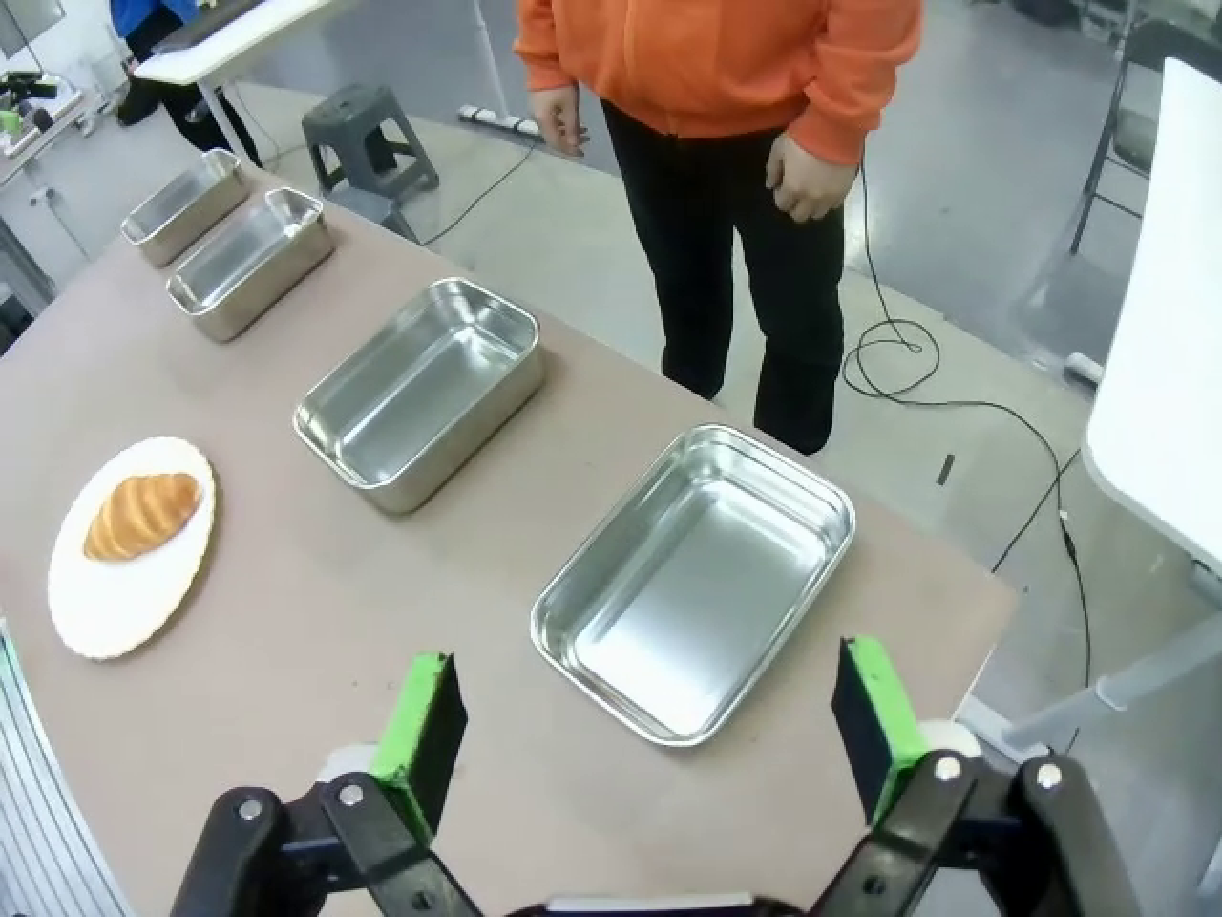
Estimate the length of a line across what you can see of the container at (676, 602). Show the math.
True size ≈ 18.8 cm
Opposite edges: (598, 701), (788, 461)
Size in the image = √((788 - 598)² + (701 - 461)²) = 306 px
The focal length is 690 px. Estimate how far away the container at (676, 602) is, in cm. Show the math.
Depth = focal length · true size / size in the image = 690 · 18.8 / 306 = 42.4 cm
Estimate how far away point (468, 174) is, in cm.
230.5
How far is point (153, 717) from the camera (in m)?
0.431
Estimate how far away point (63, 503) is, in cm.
56.2
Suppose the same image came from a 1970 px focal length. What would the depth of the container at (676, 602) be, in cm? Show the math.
Depth = focal length · true size / size in the image = 1970 · 18.8 / 306 = 121.0 cm
